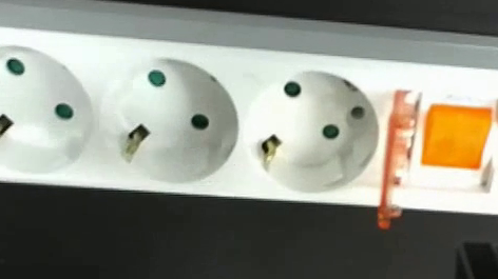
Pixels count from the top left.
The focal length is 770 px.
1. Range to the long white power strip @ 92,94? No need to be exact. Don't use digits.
Nine inches
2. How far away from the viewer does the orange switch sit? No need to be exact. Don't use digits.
Nine inches
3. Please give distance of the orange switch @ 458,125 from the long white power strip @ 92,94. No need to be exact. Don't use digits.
Four inches
